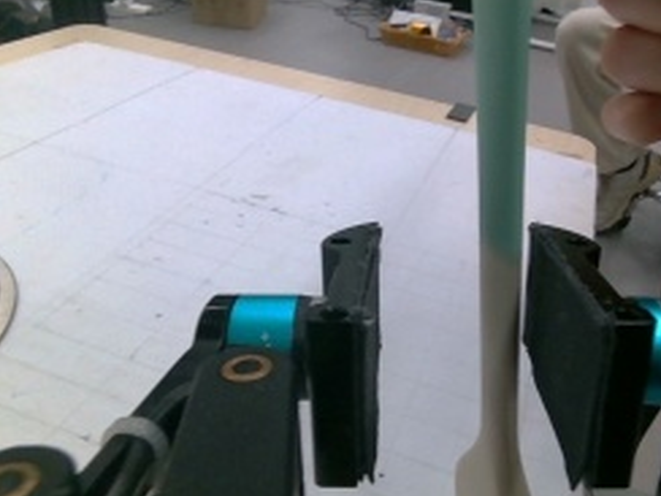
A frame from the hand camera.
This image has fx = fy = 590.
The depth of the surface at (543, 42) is 3071 millimetres.
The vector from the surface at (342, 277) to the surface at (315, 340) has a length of 14 millimetres.
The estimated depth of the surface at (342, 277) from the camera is 88 millimetres.
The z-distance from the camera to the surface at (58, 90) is 495 millimetres.
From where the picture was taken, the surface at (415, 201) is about 389 millimetres away.
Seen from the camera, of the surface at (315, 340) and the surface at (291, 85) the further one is the surface at (291, 85).
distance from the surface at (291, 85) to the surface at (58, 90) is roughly 192 millimetres
